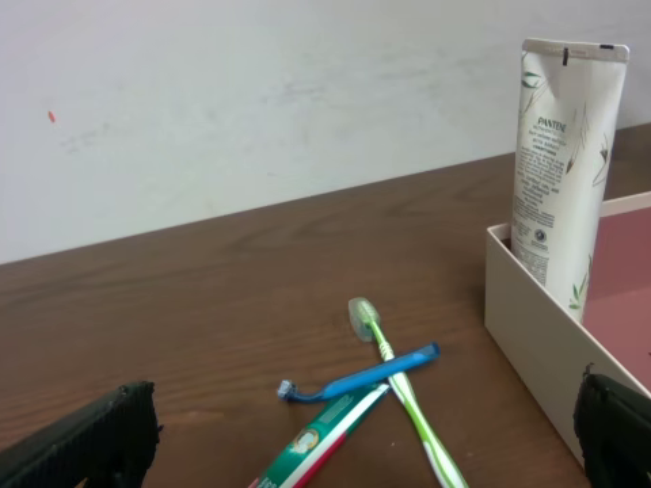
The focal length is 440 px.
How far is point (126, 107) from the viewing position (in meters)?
0.545

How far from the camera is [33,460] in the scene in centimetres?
6.4

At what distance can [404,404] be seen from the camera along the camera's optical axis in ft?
0.960

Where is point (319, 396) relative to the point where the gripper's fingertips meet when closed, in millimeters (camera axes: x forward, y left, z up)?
(212, 10, -72)

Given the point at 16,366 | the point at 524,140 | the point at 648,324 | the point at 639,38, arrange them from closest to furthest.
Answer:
the point at 524,140, the point at 648,324, the point at 16,366, the point at 639,38

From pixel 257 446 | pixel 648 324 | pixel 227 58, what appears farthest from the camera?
pixel 227 58

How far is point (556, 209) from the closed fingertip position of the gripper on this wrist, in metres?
0.195

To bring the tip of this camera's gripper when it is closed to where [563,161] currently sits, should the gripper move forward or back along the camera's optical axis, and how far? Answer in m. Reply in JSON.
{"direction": "forward", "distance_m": 0.130}

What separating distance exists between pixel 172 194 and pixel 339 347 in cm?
35.8

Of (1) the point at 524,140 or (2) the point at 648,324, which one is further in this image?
(2) the point at 648,324

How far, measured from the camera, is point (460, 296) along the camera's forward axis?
39.0cm

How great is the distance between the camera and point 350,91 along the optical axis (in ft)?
1.887

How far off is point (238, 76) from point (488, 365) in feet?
1.434

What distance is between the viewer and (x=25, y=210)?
0.585 meters

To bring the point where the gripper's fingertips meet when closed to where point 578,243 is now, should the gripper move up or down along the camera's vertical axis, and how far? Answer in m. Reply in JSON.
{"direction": "up", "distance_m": 0.034}

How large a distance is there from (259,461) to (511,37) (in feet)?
1.919

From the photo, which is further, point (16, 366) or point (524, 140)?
point (16, 366)

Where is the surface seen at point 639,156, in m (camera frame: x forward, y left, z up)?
(0.570, -0.431, 0.120)

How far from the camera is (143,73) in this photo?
20.92 inches

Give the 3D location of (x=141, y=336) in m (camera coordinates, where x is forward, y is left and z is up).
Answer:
(0.420, 0.169, -0.086)

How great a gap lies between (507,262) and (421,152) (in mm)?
383

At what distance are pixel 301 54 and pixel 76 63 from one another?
25.5 centimetres

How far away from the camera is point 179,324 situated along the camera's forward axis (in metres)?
0.427

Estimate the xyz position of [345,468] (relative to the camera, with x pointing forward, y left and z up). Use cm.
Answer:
(26.8, -1.2, -13.8)

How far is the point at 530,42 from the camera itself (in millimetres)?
238

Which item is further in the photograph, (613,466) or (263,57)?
(263,57)

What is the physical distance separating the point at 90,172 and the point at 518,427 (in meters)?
0.558
